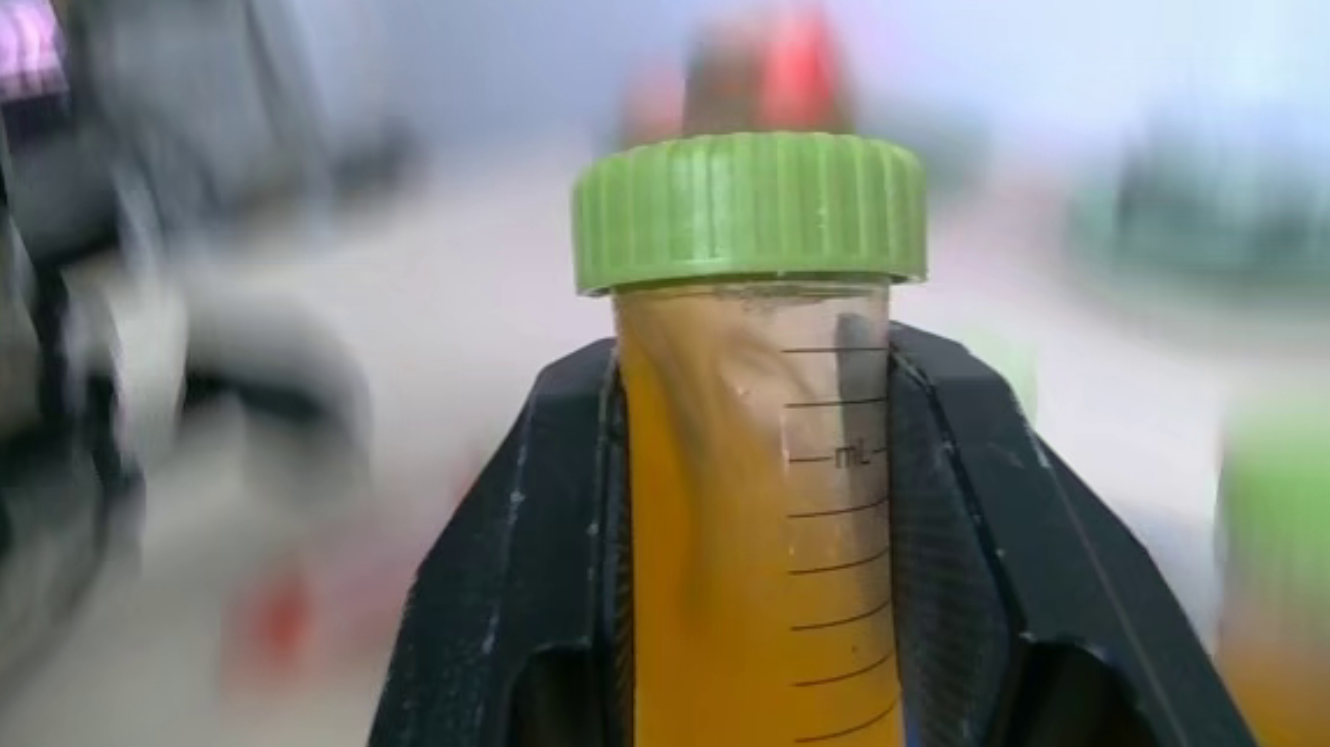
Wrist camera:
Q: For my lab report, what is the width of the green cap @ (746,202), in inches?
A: 0.5 inches
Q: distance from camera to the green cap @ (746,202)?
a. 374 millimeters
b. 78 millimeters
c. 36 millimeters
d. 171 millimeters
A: b. 78 millimeters
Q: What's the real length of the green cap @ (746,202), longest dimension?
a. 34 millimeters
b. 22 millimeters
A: a. 34 millimeters
